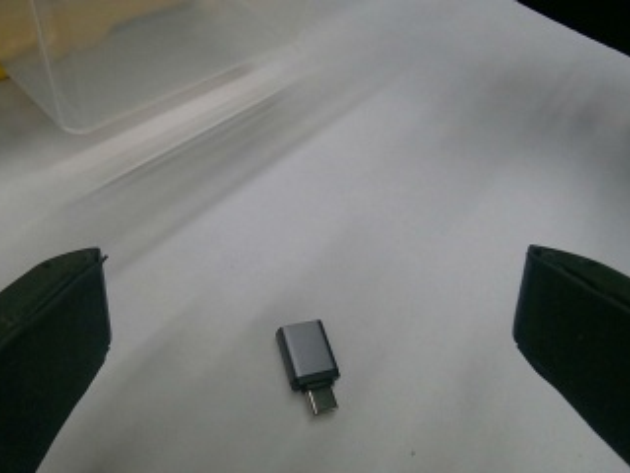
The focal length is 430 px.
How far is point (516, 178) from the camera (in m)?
0.203
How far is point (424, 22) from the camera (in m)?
0.279
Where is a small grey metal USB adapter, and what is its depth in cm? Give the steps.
Location: (310, 365)
Edge pixels: (298, 324), (324, 411)
Apparent size = sqrt((324 - 298)^2 + (411 - 324)^2) = 91 px
Real size: about 2.6 cm
Distance from the camera = focal length * real size / apparent size = 430 * 2.6 / 91 = 12.3 cm
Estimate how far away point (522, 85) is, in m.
0.254
